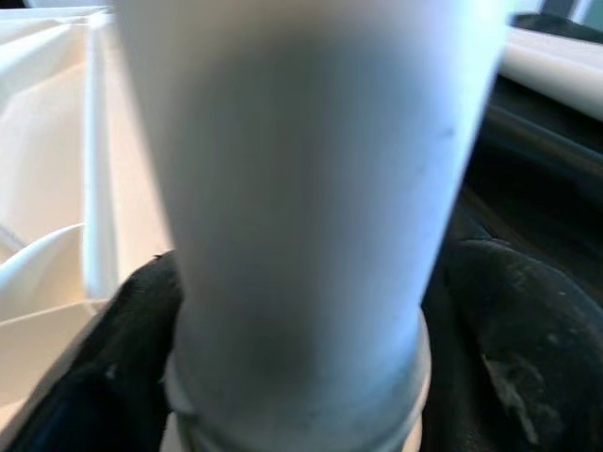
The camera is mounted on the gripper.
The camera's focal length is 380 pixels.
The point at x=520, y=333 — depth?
Along the camera's viewing axis, the point at x=520, y=333 is 6.2 cm out.
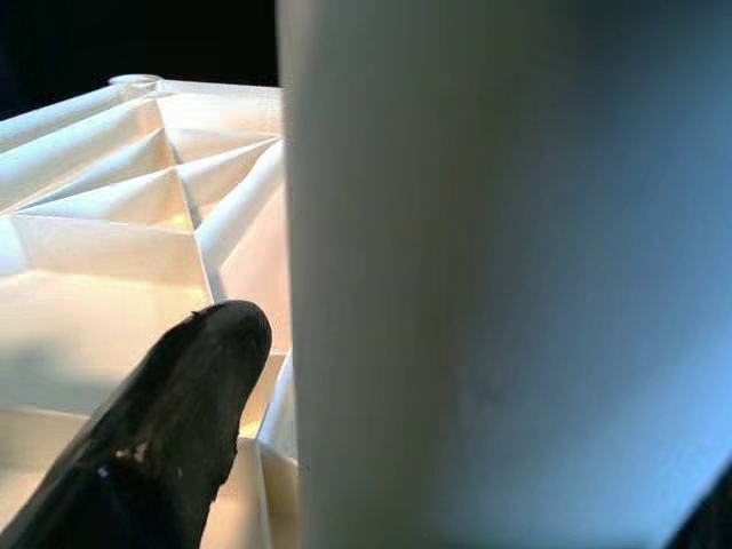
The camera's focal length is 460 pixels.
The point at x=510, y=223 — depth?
Along the camera's viewing axis, the point at x=510, y=223 is 5.6 cm out.
